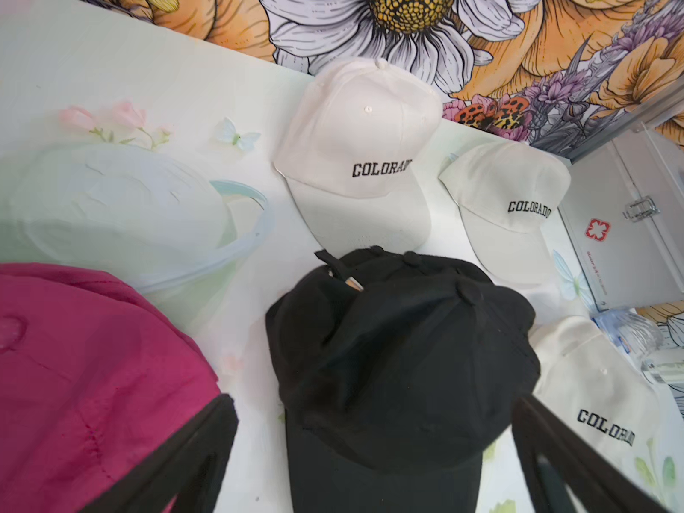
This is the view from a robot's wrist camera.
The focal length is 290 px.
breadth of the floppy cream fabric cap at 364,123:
147mm
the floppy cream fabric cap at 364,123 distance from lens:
291mm
